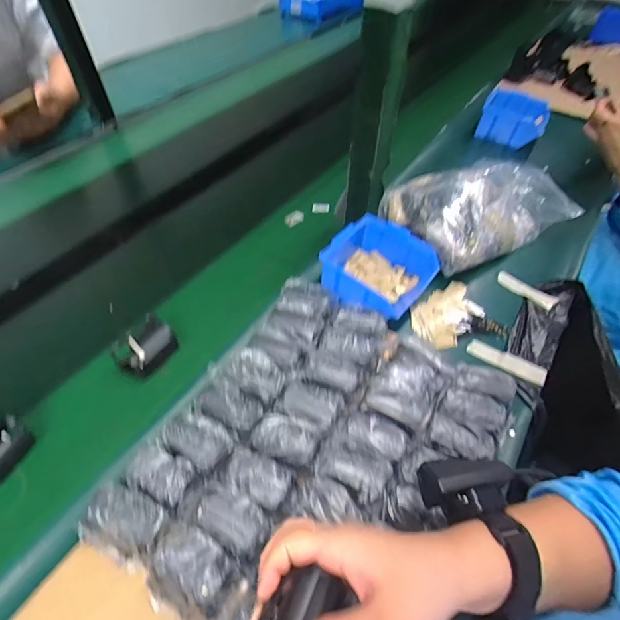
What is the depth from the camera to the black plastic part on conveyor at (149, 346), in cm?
47.5
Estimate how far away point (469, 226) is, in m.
0.592
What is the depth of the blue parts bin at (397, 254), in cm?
54.4
